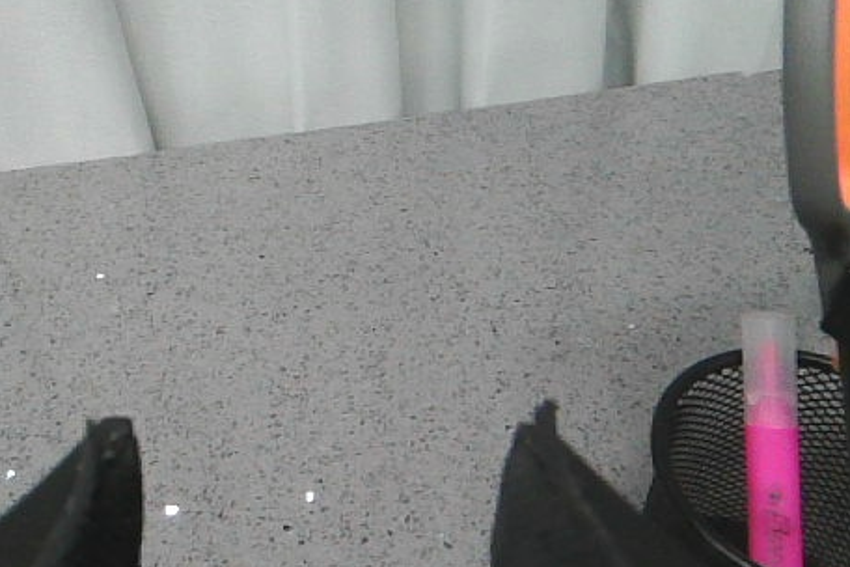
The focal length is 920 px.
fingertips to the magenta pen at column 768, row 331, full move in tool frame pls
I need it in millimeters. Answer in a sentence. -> It's 139 mm to the right, 58 mm down and 155 mm forward in the gripper's frame.
